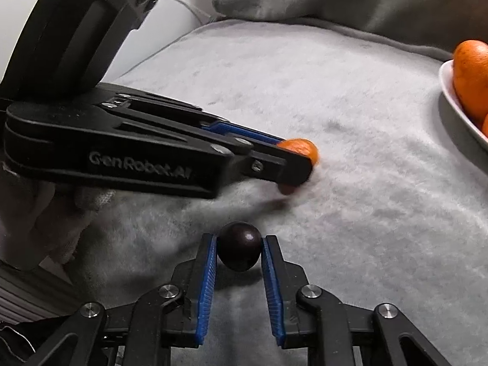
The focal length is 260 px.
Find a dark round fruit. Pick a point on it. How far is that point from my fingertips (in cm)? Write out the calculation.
Where the fingertips would meet: pixel (238, 248), depth ≈ 12.9 cm
Dark round fruit: pixel (239, 240), depth ≈ 11.4 cm
Forward = object depth − fingertip depth = 11.4 − 12.9 = -1.5 cm
Right of the fingertips ≈ 0.1 cm
Down from the fingertips ≈ -0.8 cm
Straight-line distance = √(forward² + right² + down²) = √((-1.5)² + 0.1² + (-0.8)²) = 1.7 cm
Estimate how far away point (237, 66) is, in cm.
30.1
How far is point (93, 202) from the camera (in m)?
0.115
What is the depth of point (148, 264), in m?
0.147
